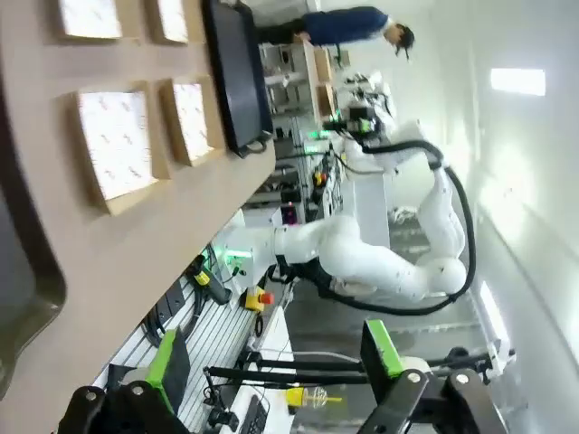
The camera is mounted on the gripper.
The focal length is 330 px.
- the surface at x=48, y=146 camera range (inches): 10.5
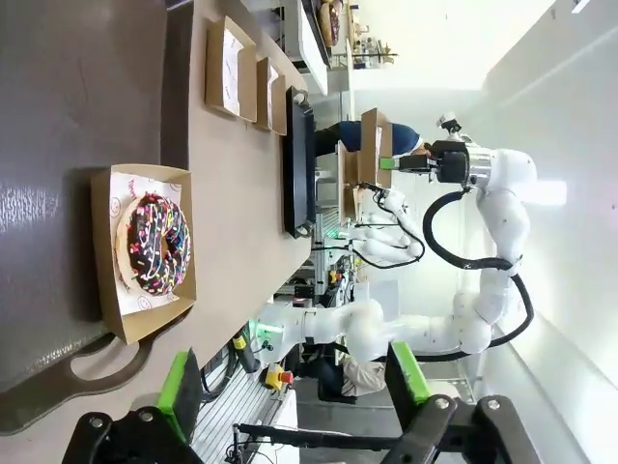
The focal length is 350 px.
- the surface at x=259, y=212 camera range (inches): 28.0
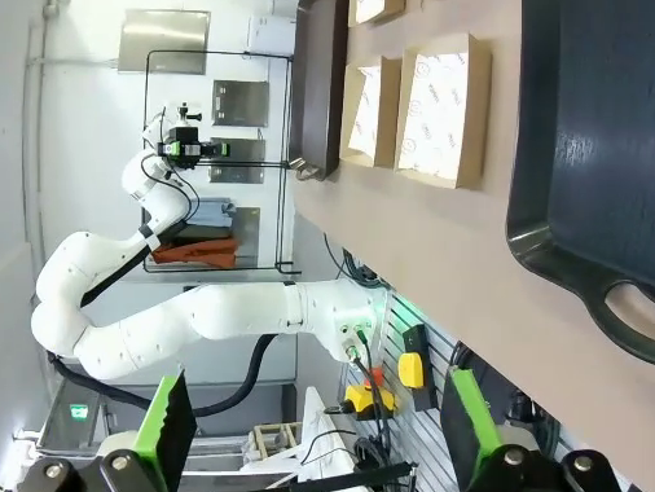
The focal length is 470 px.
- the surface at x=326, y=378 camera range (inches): 145.3
